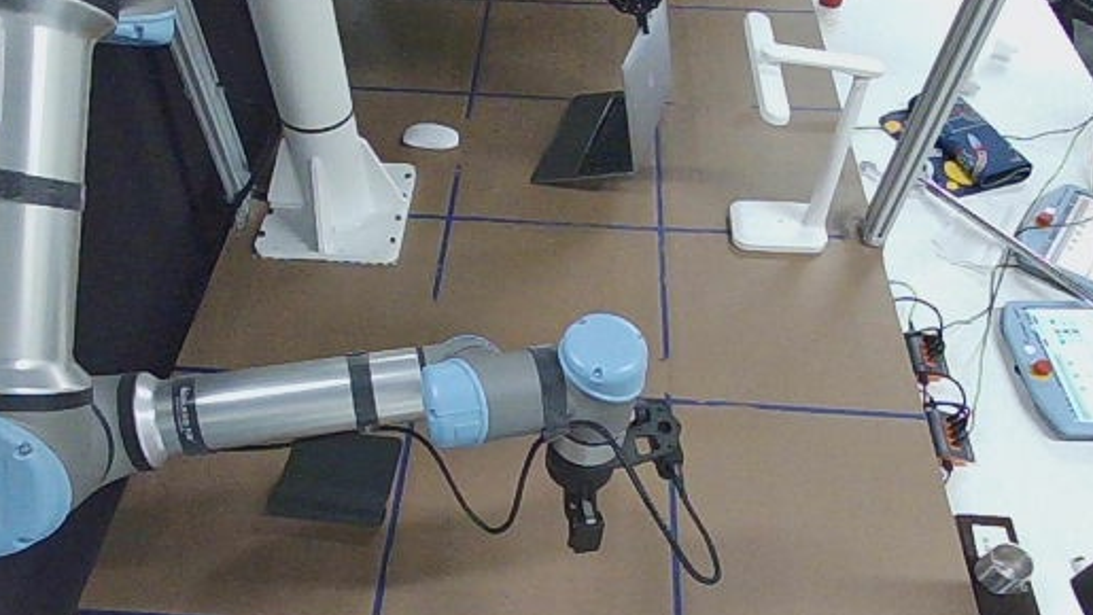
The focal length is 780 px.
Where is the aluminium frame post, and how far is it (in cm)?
(903, 177), 131.7 cm
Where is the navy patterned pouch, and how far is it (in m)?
(970, 155), 1.714 m
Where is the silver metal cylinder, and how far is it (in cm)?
(1007, 569), 108.2 cm
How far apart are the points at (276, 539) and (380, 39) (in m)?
1.293
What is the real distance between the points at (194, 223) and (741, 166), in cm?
109.2
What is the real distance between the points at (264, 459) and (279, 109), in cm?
57.6
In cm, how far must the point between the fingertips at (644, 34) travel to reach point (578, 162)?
25.2
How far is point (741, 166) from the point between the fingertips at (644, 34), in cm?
33.9
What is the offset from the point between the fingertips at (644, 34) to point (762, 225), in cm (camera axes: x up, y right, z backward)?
-32.7, 22.6, -4.9
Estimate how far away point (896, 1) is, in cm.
216.2
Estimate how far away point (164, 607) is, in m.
1.041
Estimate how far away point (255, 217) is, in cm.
145.9
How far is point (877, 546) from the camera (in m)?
1.093
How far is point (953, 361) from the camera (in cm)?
140.8
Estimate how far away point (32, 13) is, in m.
0.531
